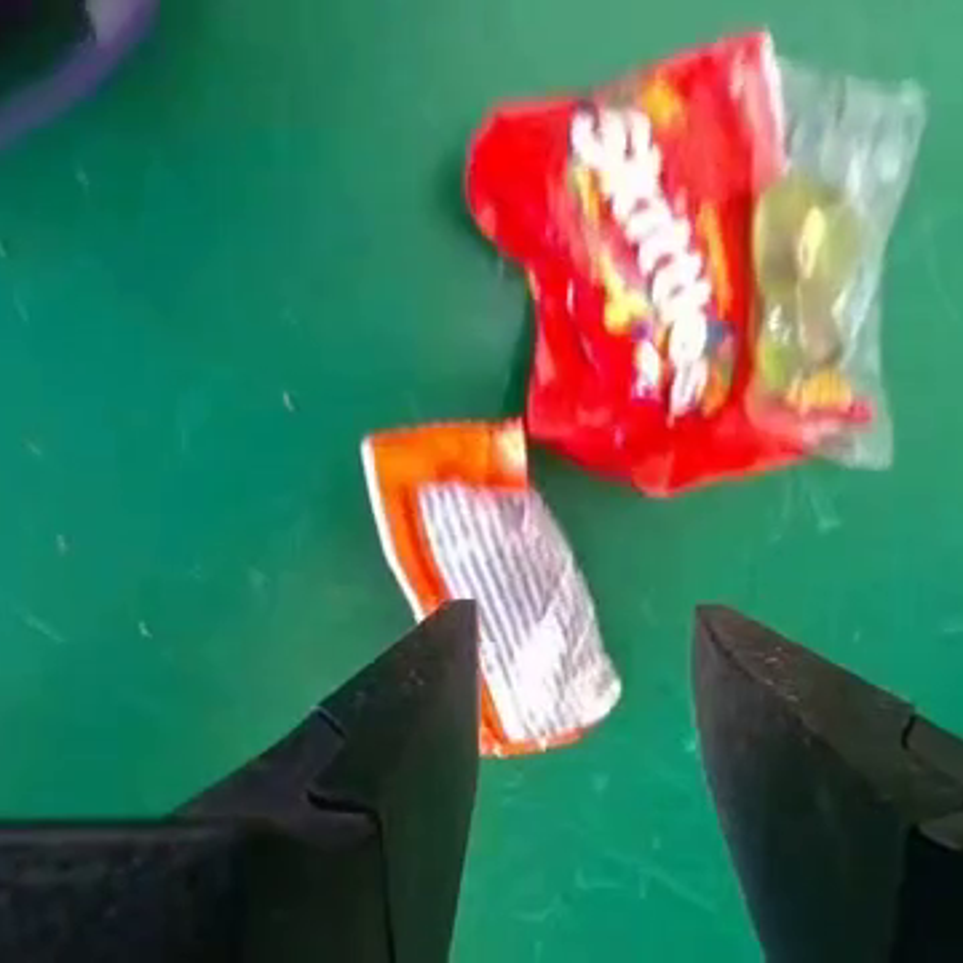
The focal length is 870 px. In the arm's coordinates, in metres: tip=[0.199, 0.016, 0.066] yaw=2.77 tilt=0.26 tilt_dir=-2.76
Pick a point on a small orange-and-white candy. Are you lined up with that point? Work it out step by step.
Small orange-and-white candy: pixel (490, 579)
Going straight down, the gripper lands at: (512, 543)
Offset right in the picture ≈ -0.004 m
Offset up in the picture ≈ -0.007 m
Picture right, in the arm's axes = (cos(yaw), sin(yaw)) = (cos(2.77), sin(2.77)) = (-0.932, 0.363)
Picture up, in the arm's axes = (-sin(yaw), cos(yaw)) = (-0.363, -0.932)
Move = offset right · picture right + offset up · picture up = -0.004 · (-0.932, 0.363) + (-0.007) · (-0.363, -0.932) = (0.006, 0.005) m
Goal = tip + move = (0.199, 0.016) + (0.006, 0.005) = (0.205, 0.021) m
Distance to move = √(0.006² + 0.005²) = 0.008 m
Lined up (within 0.02 m)? 0.008 < 0.02, so yes
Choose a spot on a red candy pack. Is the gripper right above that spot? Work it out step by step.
Red candy pack: pixel (678, 255)
Going straight down, the gripper lands at: (512, 543)
Offset right in the picture ≈ 0.032 m
Offset up in the picture ≈ 0.052 m
Picture right, in the arm's axes = (cos(yaw), sin(yaw)) = (cos(2.77), sin(2.77)) = (-0.932, 0.363)
Picture up, in the arm's axes = (-sin(yaw), cos(yaw)) = (-0.363, -0.932)
Move = offset right · picture right + offset up · picture up = 0.032 · (-0.932, 0.363) + 0.052 · (-0.363, -0.932) = (-0.049, -0.037) m
Goal = tip + move = (0.199, 0.016) + (-0.049, -0.037) = (0.150, -0.021) m
Distance to move = √((-0.049)² + (-0.037)²) = 0.061 m
Lined up (within 0.02 m)? 0.061 ≥ 0.02, so no
